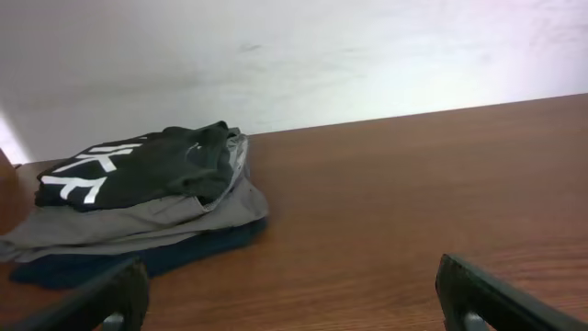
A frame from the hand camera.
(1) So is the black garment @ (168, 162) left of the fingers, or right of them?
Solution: Confirmed: left.
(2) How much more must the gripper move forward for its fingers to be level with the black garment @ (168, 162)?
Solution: Roughly 276 mm ahead of the tips.
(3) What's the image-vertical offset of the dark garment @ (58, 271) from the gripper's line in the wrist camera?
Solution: Around 162 mm down, I think.
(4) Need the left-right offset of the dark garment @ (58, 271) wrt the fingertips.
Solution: It comes to 246 mm to the left.
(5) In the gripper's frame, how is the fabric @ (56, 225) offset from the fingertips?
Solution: Move the gripper 249 mm to the left, 120 mm down and 178 mm forward.
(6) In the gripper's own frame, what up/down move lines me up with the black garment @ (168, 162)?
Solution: Move 93 mm down.
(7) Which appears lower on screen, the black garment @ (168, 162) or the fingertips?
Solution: In the 2D image, the fingertips appear lower than the black garment @ (168, 162).
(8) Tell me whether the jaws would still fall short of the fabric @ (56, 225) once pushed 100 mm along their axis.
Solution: yep
